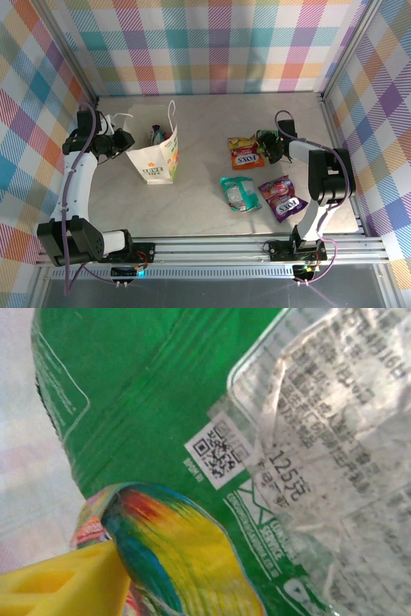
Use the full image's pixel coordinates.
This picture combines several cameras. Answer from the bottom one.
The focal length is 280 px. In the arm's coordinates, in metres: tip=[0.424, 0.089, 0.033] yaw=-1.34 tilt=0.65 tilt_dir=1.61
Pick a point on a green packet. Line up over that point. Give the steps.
Green packet: at (162, 371)
Going straight down, the gripper lands at: (225, 552)
Offset right in the picture ≈ -0.001 m
Offset up in the picture ≈ 0.060 m
Picture right, in the arm's axes = (cos(yaw), sin(yaw)) = (cos(-1.34), sin(-1.34)) = (0.229, -0.973)
Picture up, in the arm's axes = (-sin(yaw), cos(yaw)) = (0.973, 0.229)
Move = offset right × picture right + offset up × picture up = -0.001 × (0.229, -0.973) + 0.060 × (0.973, 0.229) = (0.058, 0.015) m
New position = tip + move = (0.424, 0.089) + (0.058, 0.015) = (0.482, 0.104) m
Length of the move = √(0.058² + 0.015²) = 0.060 m
Lined up before the move (within 0.02 m)? 0.060 ≥ 0.02, so no
